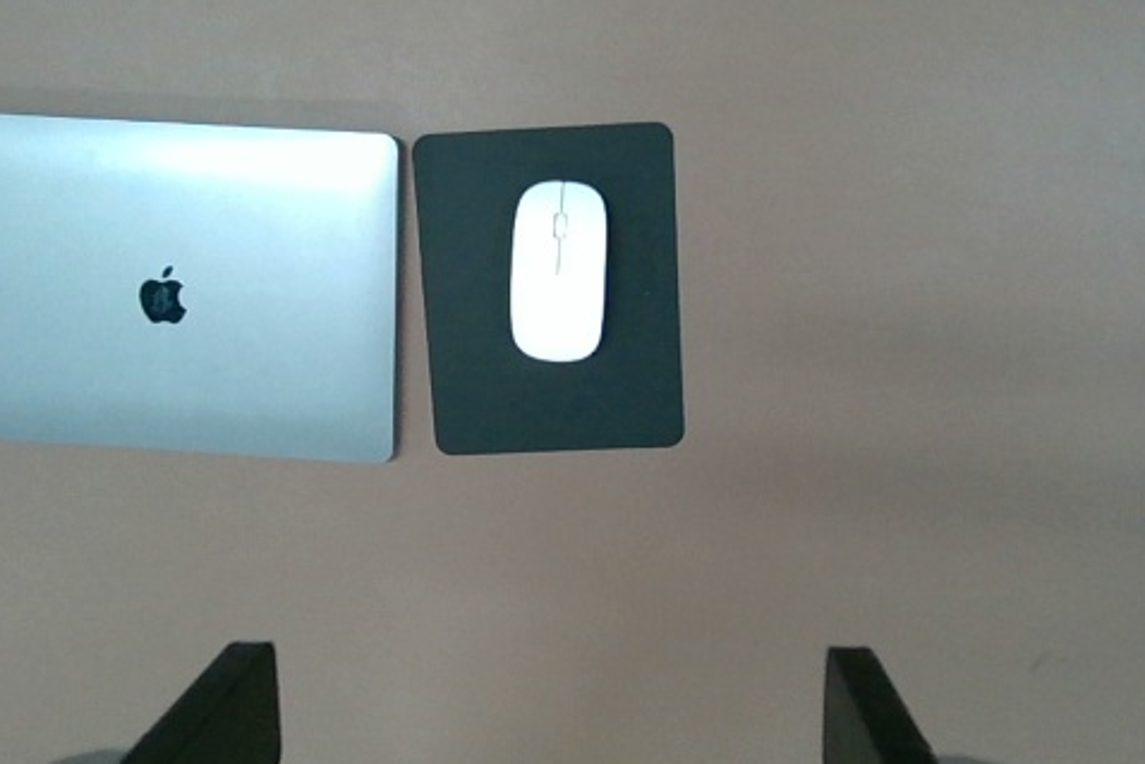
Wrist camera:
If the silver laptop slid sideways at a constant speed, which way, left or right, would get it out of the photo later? right
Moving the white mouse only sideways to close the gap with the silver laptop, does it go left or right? left
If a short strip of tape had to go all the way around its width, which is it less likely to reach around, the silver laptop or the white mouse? the silver laptop
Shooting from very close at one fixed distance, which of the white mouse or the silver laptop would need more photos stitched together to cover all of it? the silver laptop
